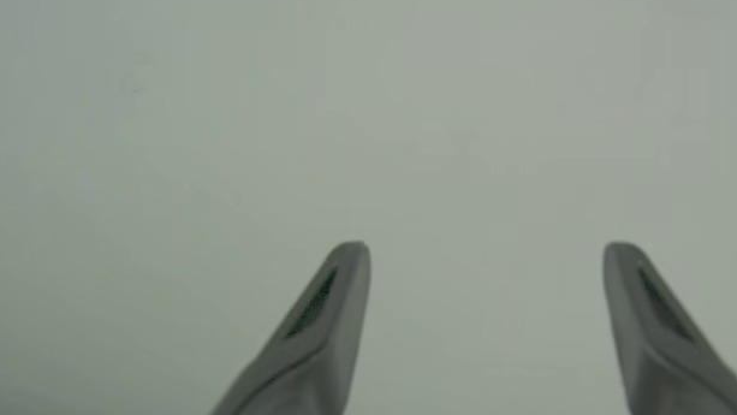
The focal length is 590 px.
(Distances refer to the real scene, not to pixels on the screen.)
Measured point to point, pixel 554,17 and pixel 398,58 are 5.3 inches apart.
Pixel 533,54 sits 18.8 inches from the camera.
The distance from pixel 733,65 to pixel 568,55 is 5.4 inches.
From the camera's viewpoint, the farther of pixel 137,57 and pixel 733,65 is pixel 137,57.
From the lens, pixel 554,17 is about 18.5 inches away.
Pixel 398,58 has a depth from the camera of 19.9 inches.
